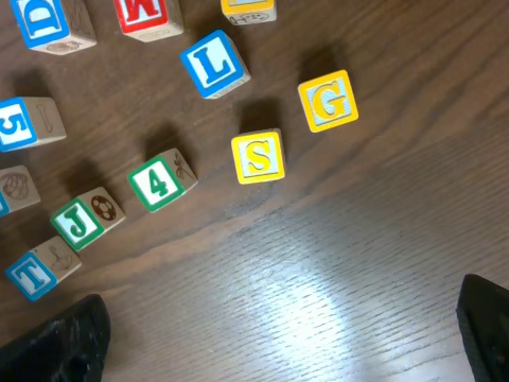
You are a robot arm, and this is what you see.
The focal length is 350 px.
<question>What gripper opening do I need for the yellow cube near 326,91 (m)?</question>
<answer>~0.029 m.</answer>
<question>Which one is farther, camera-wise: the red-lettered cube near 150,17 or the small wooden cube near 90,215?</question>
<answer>The small wooden cube.</answer>
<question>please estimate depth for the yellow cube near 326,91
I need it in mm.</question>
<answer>~203 mm.</answer>
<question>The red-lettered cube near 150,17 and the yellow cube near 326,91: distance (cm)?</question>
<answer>~11.2 cm.</answer>
